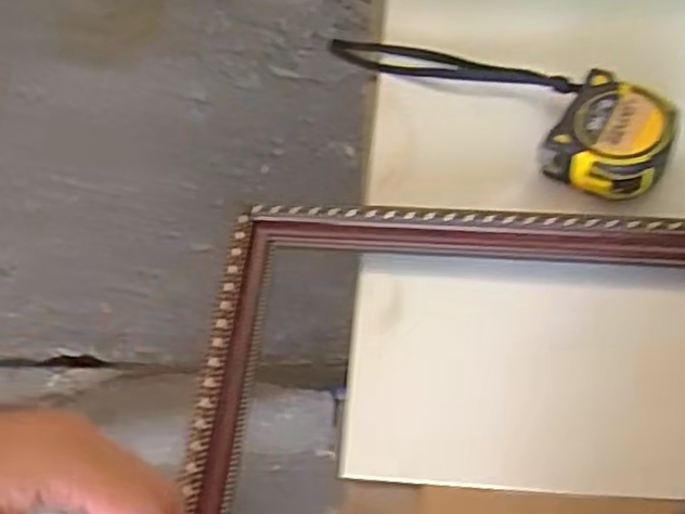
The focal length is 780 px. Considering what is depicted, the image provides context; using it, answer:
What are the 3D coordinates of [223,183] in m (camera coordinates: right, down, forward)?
(-0.210, -0.130, 1.396)

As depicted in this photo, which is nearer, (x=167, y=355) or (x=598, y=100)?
(x=598, y=100)

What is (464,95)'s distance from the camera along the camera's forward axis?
51.4 cm

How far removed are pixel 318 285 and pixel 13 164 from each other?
688mm

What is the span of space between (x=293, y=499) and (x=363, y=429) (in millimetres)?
778

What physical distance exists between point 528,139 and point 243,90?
44.39 inches

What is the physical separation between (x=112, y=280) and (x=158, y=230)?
0.118 m

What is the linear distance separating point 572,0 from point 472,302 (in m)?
0.238

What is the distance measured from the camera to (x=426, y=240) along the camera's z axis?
0.448 m

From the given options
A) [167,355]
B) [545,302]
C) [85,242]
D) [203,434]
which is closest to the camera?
[203,434]

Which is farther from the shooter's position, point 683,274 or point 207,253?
point 207,253

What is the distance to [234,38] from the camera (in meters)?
1.578

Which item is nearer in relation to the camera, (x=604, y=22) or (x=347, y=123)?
(x=604, y=22)

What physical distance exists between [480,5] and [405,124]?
10.6 centimetres

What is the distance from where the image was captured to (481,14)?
0.543m

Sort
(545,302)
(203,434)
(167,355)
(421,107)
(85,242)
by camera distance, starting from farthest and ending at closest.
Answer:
(85,242)
(167,355)
(421,107)
(545,302)
(203,434)

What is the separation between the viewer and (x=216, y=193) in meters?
1.395

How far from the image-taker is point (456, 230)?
447 mm

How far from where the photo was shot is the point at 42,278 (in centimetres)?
138.3

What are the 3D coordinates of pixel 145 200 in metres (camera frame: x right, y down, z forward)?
(-0.354, -0.102, 1.421)

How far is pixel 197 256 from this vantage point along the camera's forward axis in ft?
4.472

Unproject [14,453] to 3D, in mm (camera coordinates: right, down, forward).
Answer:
(-118, 71, 285)

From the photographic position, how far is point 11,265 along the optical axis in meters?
1.404
